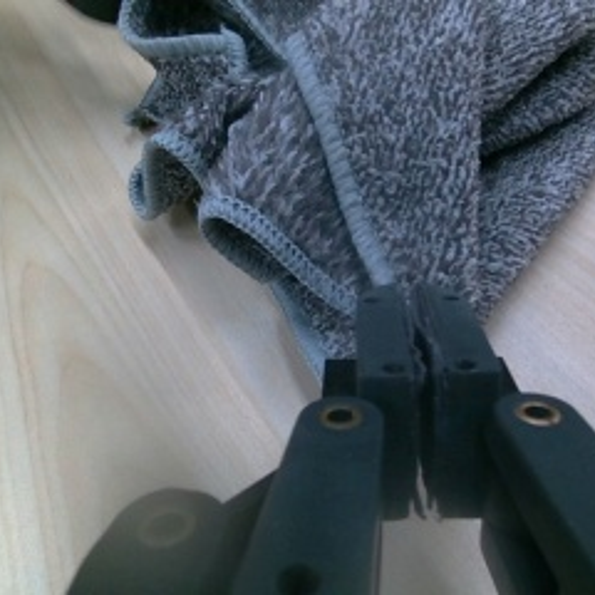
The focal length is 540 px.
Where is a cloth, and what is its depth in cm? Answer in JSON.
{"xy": [383, 130], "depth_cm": 11.6}
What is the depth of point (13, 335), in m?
0.156
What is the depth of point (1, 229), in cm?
18.2
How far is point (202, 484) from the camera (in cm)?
12.4
